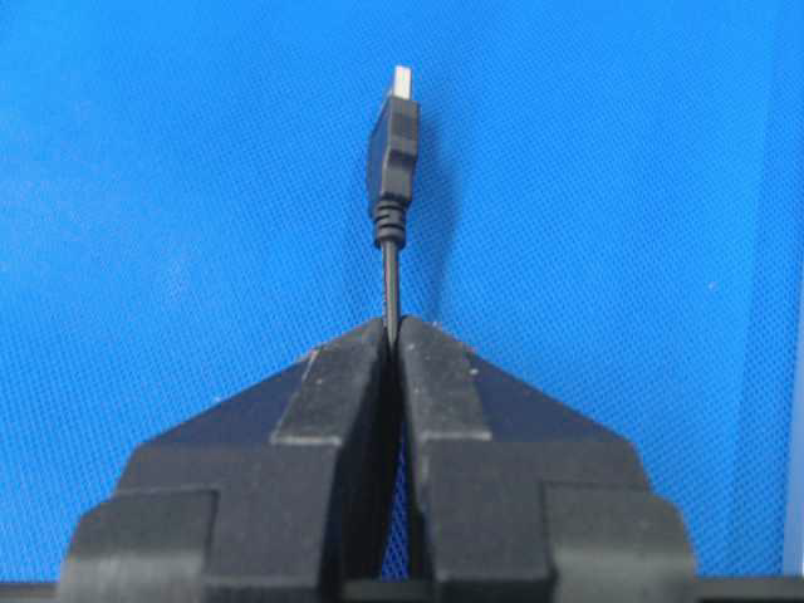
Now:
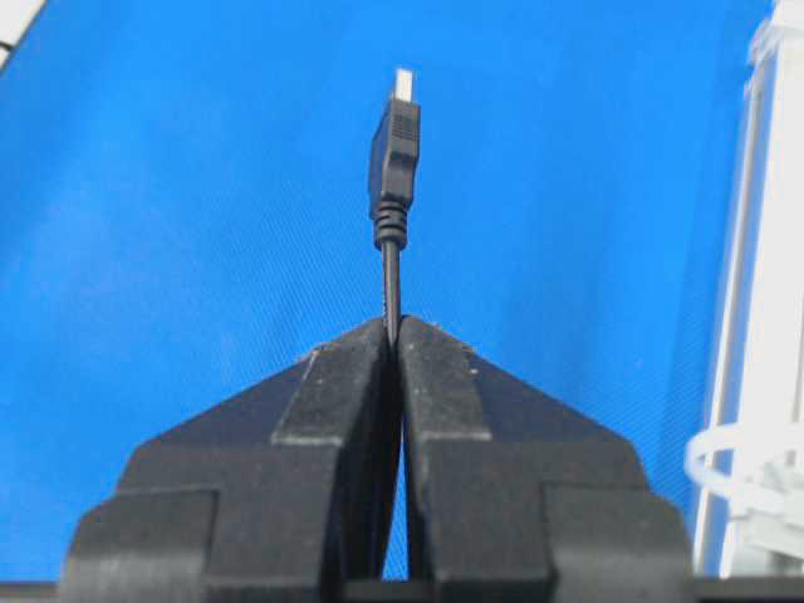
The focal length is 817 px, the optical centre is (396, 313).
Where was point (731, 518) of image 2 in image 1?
out of view
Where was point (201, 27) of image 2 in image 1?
out of view
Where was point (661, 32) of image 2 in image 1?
out of view
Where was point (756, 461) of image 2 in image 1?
out of view
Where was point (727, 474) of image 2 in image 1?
out of view
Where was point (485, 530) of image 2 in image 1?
on the gripper
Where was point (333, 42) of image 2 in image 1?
out of view
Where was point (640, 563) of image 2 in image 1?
on the gripper
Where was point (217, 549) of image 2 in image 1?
on the gripper
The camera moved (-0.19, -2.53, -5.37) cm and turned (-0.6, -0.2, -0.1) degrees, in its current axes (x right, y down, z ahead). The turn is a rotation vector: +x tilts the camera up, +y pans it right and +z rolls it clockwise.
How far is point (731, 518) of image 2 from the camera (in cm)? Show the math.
Match in image 1: out of view, so can't triangulate
Depth ≈ 19.1 cm
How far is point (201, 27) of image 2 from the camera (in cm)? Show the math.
Match in image 1: out of view, so can't triangulate
Depth ≈ 29.0 cm
